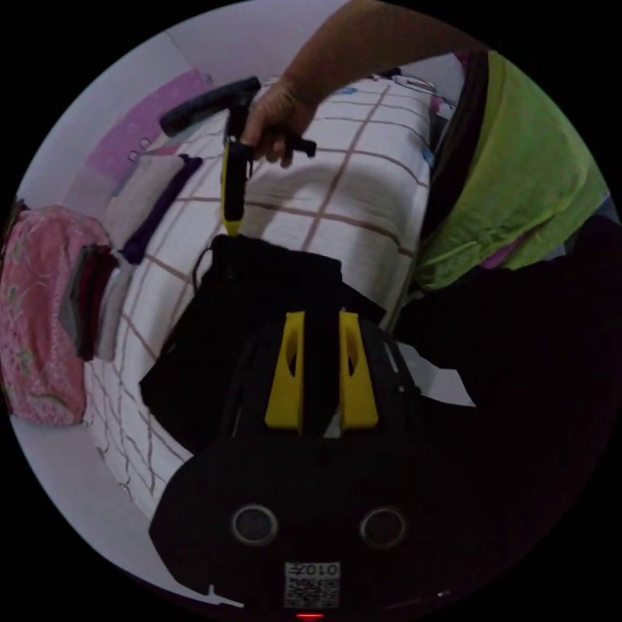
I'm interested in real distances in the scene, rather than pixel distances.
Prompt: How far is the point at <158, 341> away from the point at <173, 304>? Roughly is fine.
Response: Straight line: 10 cm.

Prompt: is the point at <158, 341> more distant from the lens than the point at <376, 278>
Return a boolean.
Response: true

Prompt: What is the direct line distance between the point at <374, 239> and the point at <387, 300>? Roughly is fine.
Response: Around 11 cm.

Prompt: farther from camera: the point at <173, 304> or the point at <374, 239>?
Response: I'd go with the point at <173, 304>.

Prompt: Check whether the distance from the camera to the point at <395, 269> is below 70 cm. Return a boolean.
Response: true

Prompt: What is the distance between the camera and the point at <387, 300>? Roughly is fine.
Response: It's 31 cm away.

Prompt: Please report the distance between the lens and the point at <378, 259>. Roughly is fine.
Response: 29 cm or so.

